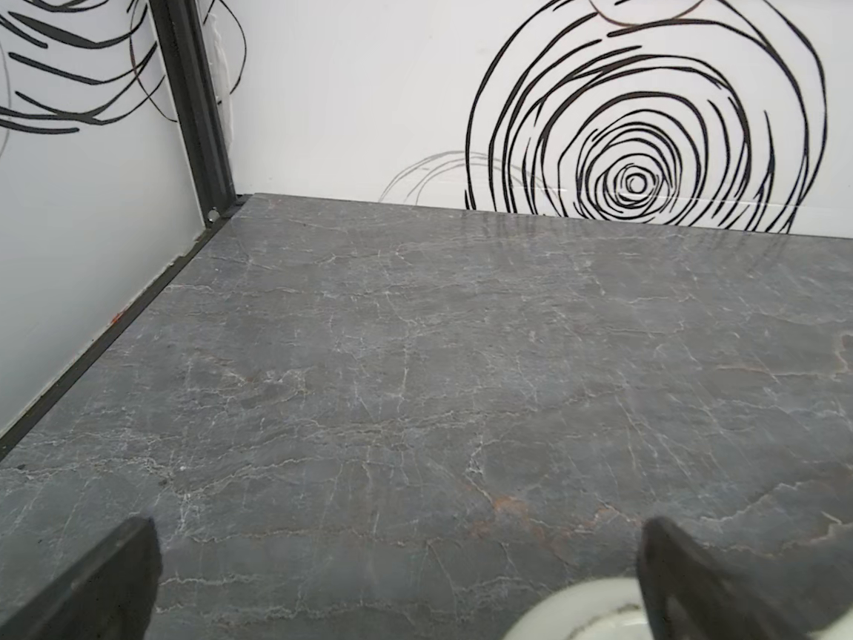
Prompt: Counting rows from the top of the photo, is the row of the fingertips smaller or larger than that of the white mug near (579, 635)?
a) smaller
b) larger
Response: a)

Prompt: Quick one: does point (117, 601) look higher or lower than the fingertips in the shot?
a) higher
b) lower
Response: b)

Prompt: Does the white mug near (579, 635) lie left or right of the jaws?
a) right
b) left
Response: a)

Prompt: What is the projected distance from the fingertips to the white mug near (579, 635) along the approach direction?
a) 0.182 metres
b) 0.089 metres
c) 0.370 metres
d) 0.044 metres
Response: d)

